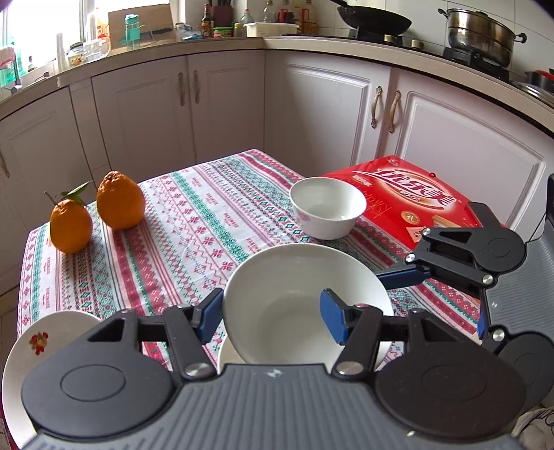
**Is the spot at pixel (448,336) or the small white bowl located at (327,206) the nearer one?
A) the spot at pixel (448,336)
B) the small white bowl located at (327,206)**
A

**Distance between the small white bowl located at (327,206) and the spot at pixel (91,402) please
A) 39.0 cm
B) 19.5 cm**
A

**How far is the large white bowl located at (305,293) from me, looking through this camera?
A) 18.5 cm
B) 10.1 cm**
A

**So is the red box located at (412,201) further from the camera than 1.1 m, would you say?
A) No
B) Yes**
A

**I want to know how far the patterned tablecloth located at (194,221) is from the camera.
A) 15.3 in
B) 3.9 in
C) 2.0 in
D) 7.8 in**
A

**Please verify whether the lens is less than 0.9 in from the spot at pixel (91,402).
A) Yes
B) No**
B

